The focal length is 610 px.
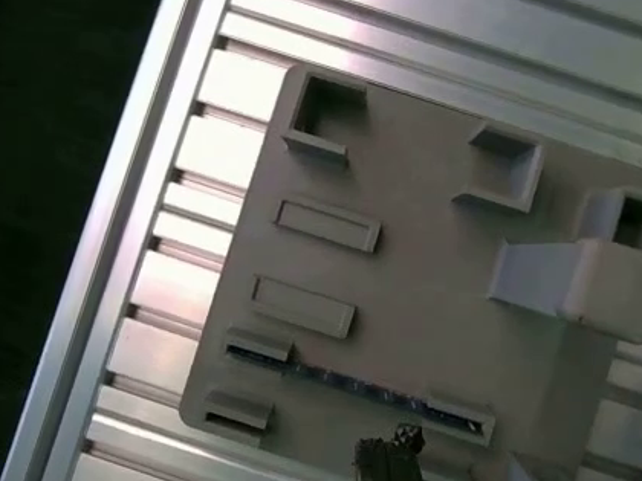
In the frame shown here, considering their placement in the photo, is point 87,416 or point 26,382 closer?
point 87,416

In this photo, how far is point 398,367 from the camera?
0.328m

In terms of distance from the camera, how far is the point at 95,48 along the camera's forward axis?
116.7 centimetres

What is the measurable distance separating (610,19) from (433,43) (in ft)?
0.334

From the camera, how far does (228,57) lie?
341 millimetres

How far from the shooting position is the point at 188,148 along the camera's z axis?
0.342 m

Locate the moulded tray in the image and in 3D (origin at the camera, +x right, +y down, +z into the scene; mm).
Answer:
(442,234), at (66, -3, 327)

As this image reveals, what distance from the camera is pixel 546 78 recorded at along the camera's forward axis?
33.3cm

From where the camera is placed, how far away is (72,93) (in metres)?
1.169

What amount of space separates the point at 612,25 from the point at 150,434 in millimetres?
346

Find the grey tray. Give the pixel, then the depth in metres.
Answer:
(410,234), 0.328 metres

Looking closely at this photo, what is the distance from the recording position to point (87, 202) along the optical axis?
1.165 meters

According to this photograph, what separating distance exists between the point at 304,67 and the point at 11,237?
1.060 meters

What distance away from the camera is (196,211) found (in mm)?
342

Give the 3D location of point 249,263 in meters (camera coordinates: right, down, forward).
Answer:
(-0.038, 0.012, 0.333)

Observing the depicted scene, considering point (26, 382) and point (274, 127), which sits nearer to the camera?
point (274, 127)

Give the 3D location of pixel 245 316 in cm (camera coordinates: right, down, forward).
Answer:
(-4.1, 4.1, 33.2)

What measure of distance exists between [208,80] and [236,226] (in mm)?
85
